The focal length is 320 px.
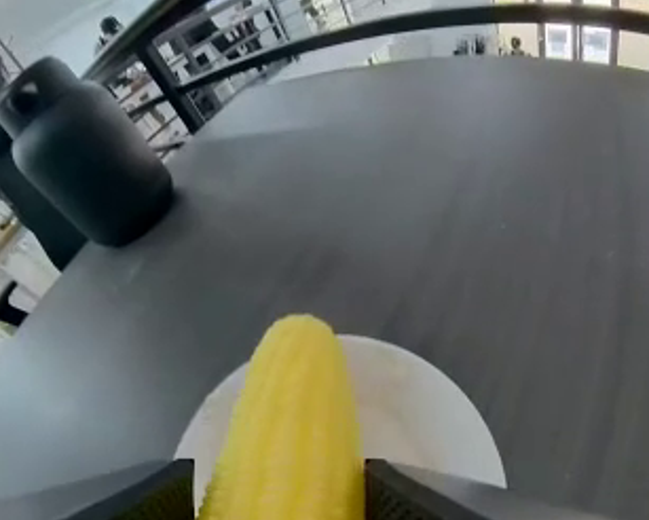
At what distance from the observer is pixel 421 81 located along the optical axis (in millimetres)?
352

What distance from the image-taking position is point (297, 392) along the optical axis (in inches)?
3.60

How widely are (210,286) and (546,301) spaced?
0.219 m

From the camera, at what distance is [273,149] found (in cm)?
35.5

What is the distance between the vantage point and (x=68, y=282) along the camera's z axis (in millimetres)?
342

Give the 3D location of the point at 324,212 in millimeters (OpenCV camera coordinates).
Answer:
(0, -36, 249)

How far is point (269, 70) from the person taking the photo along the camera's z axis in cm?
308.6

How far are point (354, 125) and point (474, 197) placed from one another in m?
0.166

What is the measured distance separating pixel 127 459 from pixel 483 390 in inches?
8.22

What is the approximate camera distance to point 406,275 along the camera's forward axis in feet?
0.611

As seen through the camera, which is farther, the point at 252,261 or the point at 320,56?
the point at 320,56

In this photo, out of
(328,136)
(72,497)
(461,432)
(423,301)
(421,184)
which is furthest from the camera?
(328,136)

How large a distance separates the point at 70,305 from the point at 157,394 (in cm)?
22.2

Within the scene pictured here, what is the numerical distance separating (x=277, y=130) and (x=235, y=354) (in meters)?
0.296

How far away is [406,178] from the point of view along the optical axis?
24.4cm

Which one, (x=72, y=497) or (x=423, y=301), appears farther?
(x=423, y=301)

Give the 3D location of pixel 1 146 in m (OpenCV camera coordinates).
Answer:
(-0.844, -0.353, 0.612)

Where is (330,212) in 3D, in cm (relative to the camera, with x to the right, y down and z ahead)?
(0.5, -3.6, 24.6)

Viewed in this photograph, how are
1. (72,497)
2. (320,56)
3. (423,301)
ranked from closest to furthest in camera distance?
(72,497)
(423,301)
(320,56)

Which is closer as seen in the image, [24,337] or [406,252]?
[406,252]

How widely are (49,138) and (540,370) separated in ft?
1.351

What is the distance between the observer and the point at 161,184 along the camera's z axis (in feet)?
1.140

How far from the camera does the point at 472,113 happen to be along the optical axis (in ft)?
0.913
